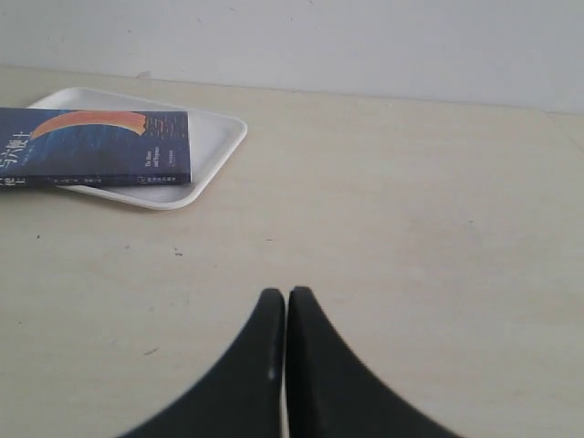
> Depth of the blue book seen at <91, 146> from the viewer?
Options: 97cm | 67cm | 32cm | 46cm
46cm
> Answer this for the image: the spot at <36, 67> closer to the camera than the tray seen at <214, 137>?
Options: No | Yes
No
> Which has more distance from the camera: the spot at <334, 380> or the spot at <87, 313>?
Options: the spot at <334, 380> | the spot at <87, 313>
the spot at <87, 313>
> What's the range from the camera to the spot at <17, 349>?
Options: 43cm | 30cm
30cm
> Need depth of the spot at <432, 111> from the camera.
Options: 64cm | 44cm
64cm
